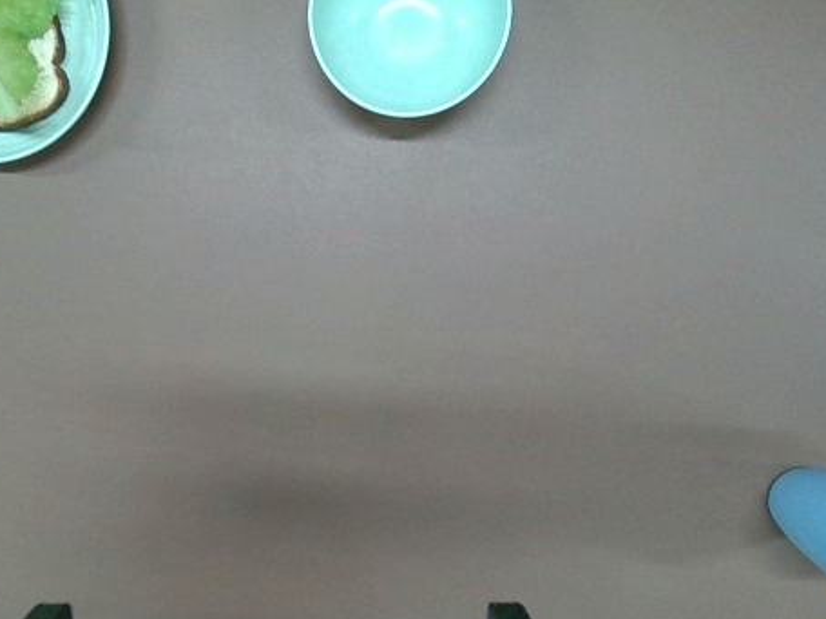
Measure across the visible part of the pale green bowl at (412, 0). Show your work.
Physical size ≈ 13.7 cm
Edges: (308, 14), (513, 14)
Apparent size = 513 - 308 = 205 px
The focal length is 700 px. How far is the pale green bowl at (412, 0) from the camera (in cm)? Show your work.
Distance from the camera = focal length · physical size / apparent size = 700 · 13.7 / 205 = 46.8 cm
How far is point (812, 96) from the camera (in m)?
0.51
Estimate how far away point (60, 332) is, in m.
0.56
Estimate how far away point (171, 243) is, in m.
0.55
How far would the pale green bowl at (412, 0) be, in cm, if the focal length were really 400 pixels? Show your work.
Distance from the camera = focal length · physical size / apparent size = 400 · 13.7 / 205 = 26.7 cm
